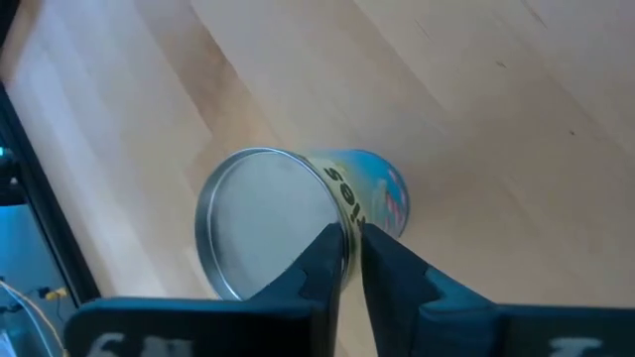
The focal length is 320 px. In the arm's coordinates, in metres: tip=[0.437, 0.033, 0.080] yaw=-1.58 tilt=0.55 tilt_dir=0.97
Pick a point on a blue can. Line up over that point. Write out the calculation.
Blue can: pixel (297, 223)
Spot straight below the gripper: (392, 215)
Offset right in the image ≈ -0.016 m
Offset up in the image ≈ 0.006 m (measured in the arm's xy plane; from this camera angle, the point appears below the landing spot)
Image right, in the arm's axes = (cos(yaw), sin(yaw)) = (cos(-1.58), sin(-1.58)) = (-0.009, -1.000)
Image up, in the arm's axes = (-sin(yaw), cos(yaw)) = (1.000, -0.009)
Move = offset right × image right + offset up × image up = -0.016 × (-0.009, -1.000) + 0.006 × (1.000, -0.009) = (0.006, 0.016) m
Target = tip + move = (0.437, 0.033) + (0.006, 0.016) = (0.443, 0.049) m
Distance to move = √(0.006² + 0.016²) = 0.017 m
Lined up before the move (within 0.02 m)? 0.017 < 0.02, so yes
